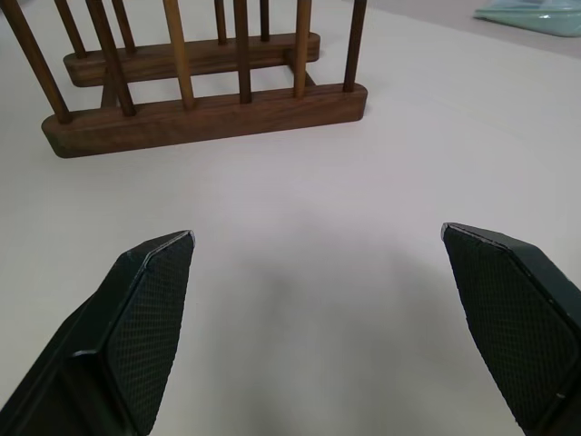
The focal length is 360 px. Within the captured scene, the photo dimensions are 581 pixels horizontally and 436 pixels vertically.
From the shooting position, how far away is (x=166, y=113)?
0.230 metres

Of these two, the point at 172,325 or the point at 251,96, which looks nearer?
the point at 172,325

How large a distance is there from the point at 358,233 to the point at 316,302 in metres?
0.042

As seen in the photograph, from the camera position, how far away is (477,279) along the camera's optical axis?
0.276ft

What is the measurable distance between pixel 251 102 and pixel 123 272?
194 millimetres

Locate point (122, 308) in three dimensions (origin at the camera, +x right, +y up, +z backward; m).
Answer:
(-0.029, -0.016, -0.062)

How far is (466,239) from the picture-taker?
0.296ft

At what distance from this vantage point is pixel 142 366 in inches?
2.65

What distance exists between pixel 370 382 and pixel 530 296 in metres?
0.077

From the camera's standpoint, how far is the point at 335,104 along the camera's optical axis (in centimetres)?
25.1

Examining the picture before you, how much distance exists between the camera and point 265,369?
133 mm

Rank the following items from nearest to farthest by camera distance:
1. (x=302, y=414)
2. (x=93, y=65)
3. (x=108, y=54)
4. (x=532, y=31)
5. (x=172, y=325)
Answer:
(x=172, y=325), (x=302, y=414), (x=108, y=54), (x=93, y=65), (x=532, y=31)

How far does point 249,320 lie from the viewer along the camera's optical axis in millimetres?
145

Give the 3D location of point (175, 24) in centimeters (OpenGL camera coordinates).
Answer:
(-6.2, 10.7, -19.8)

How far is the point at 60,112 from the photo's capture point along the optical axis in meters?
0.215

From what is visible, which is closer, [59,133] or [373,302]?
[373,302]

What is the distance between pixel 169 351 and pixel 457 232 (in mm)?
77

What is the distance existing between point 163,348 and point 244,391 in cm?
6.0

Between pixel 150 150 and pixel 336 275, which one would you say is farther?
pixel 150 150

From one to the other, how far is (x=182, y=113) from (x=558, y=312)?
222mm

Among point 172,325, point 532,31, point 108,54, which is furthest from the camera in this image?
point 532,31

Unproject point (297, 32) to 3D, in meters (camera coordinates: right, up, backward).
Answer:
(0.006, 0.112, -0.215)

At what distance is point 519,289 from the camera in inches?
2.72
